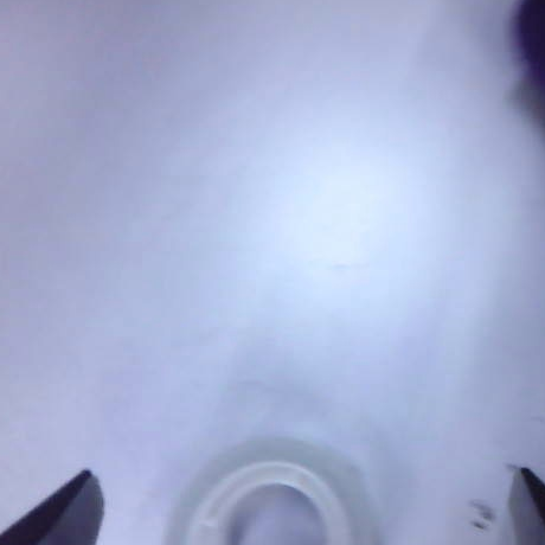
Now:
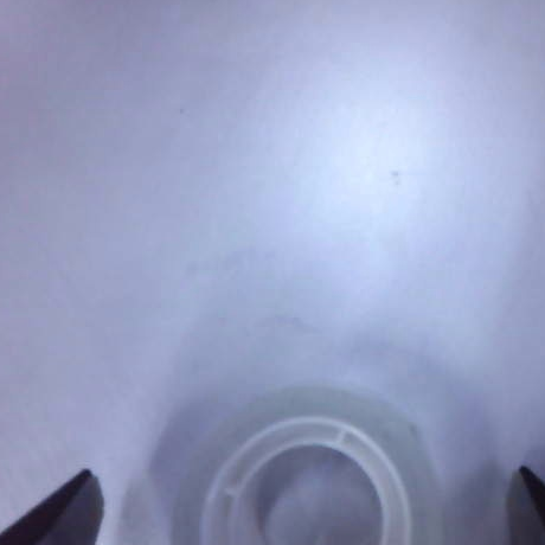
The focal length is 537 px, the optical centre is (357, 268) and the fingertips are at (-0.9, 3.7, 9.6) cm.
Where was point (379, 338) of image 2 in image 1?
[329, 400]
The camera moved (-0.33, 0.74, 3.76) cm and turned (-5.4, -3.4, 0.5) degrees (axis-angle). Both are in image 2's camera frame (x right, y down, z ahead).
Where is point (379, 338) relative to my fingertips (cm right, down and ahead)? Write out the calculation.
Same point in image 1: (329, 400)
Lens distortion: small
Without the rotation = (329, 400) rotated by (5.4, 3.4, -0.5) degrees = (362, 347)
Disparity in x = 362 − 379 = -17 px
Pixels from centre = 362 − 357 = 5 px
Depth = (focal length × move right − pixels from centre × move ahead) ÷ disparity = (537 × (-0.33) − 5 × 3.76) ÷ (-17) = (-177.21 − 18.8) ÷ (-17) = -196.01 ÷ (-17) = 11.5 cm
Right of the camera = (x − centre x) × depth ÷ focal length = (379 − 357) × 11.5 ÷ 537 = 0.5 cm
Down from the camera = (y − centre y) × depth ÷ focal length = (338 − 268) × 11.5 ÷ 537 = 1.5 cm
Offset = (right, down, depth) − fingertips = (0.5, 1.5, 11.5) − (-0.9, 3.7, 9.6) = (1.4, -2.2, 1.9) cm
If I closed now, would that point be between the fingertips? no
